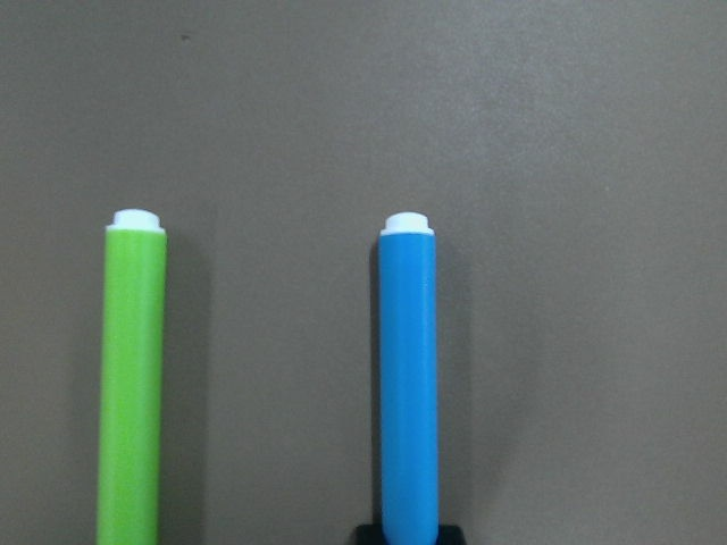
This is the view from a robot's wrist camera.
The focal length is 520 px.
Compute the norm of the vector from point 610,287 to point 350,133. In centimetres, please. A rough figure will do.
~9 cm
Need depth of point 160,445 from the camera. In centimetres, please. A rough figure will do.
~15 cm
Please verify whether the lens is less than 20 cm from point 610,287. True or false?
true
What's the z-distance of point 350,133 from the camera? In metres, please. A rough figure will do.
~0.16 m
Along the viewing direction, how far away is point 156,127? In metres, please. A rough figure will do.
~0.16 m
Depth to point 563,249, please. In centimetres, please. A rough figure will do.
~16 cm
